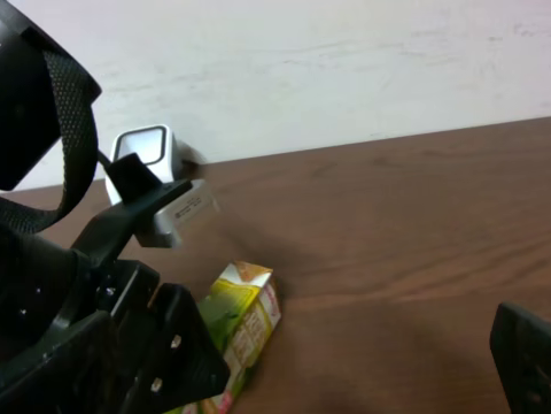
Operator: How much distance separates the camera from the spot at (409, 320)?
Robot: 292 millimetres
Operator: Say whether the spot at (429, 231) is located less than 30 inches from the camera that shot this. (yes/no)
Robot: yes
